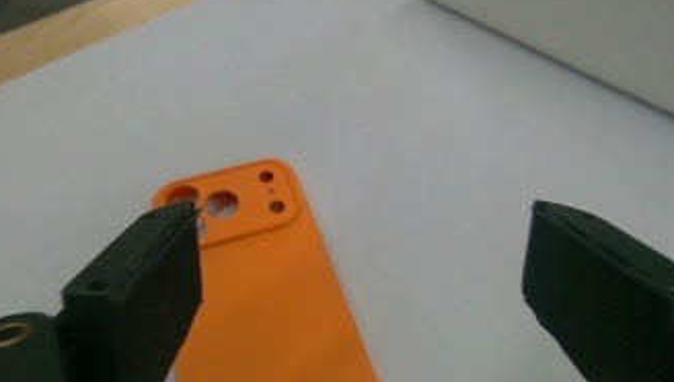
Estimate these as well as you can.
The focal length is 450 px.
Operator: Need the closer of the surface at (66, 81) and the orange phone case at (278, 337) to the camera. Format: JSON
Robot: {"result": "orange phone case at (278, 337)"}
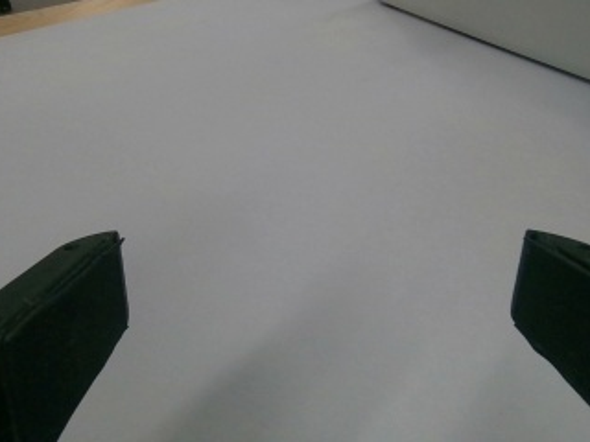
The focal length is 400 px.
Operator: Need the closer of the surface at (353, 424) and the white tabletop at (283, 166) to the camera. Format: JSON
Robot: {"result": "surface at (353, 424)"}
